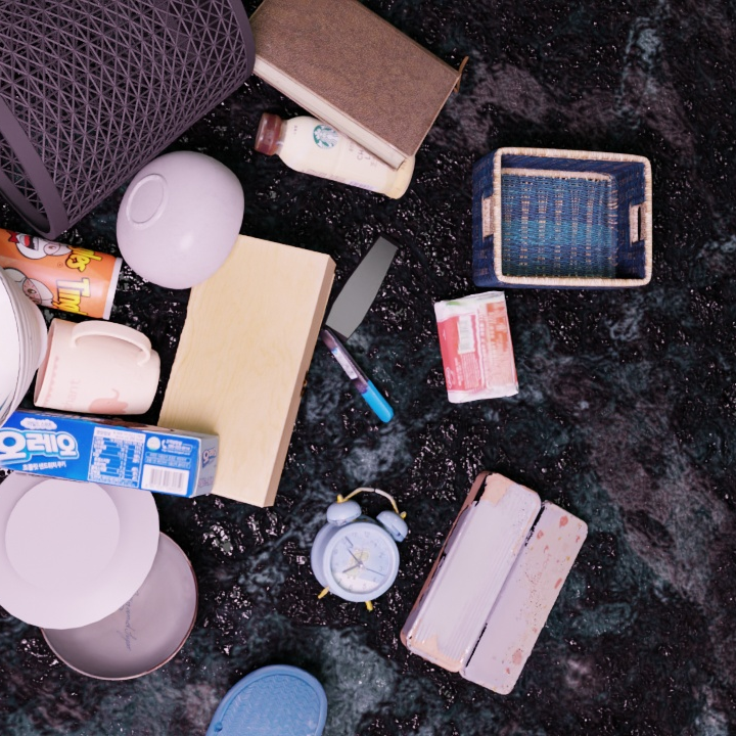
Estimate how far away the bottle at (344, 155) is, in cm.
97.3
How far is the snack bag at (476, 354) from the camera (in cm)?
102.5
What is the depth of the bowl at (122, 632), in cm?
90.9
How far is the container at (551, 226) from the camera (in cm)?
103.1
